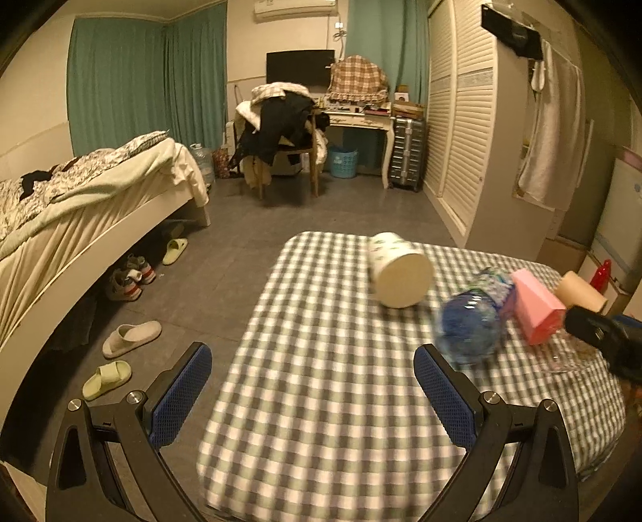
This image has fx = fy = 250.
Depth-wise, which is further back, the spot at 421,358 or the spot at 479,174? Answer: spot at 479,174
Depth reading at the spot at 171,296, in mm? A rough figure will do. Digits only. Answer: 1019
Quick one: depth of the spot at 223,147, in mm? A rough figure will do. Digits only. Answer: 2612
